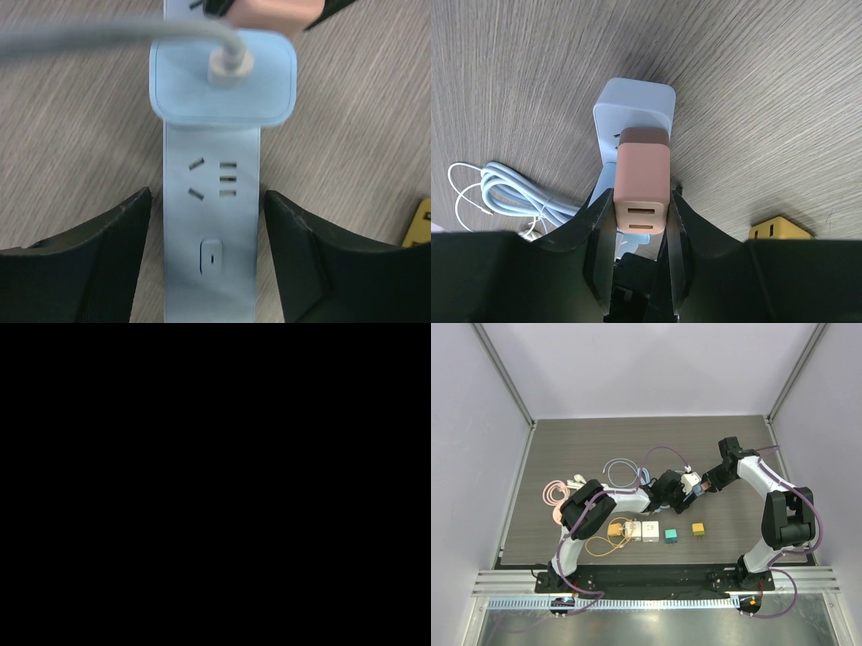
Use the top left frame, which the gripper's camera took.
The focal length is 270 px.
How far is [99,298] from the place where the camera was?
0.262ft

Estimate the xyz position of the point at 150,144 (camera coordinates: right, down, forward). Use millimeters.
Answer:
(-38, -11, 156)

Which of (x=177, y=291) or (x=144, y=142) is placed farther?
(x=144, y=142)

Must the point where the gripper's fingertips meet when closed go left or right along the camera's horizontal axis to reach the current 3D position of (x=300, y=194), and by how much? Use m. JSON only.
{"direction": "right", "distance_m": 0.052}

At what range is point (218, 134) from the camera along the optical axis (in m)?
0.124

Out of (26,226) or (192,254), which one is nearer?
(192,254)

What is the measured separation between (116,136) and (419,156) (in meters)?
0.179

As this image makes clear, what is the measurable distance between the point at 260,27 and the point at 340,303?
0.269 ft

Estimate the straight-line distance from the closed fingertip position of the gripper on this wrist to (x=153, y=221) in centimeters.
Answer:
3.7

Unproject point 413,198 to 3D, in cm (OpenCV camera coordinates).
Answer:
(11.6, 2.1, 15.4)

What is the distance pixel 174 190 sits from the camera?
124 mm

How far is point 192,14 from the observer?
11.2 cm

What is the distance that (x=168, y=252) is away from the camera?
12.4cm

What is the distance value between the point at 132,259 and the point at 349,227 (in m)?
0.121

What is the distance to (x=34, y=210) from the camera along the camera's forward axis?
0.155 m

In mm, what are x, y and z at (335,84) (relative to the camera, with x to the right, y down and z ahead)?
(71, -47, 157)

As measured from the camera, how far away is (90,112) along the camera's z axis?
6.17 inches

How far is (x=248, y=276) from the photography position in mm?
126

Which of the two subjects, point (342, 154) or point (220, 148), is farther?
point (342, 154)

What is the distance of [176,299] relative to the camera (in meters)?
0.126

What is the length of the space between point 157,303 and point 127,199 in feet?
0.225

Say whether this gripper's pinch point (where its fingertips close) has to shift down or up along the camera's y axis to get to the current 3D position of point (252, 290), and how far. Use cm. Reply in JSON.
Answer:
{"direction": "down", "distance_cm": 4.4}

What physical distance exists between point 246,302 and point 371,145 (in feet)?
0.373

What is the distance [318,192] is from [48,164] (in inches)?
6.31

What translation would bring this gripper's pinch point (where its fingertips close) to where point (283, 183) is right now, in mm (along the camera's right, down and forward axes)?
(42, -6, 5)
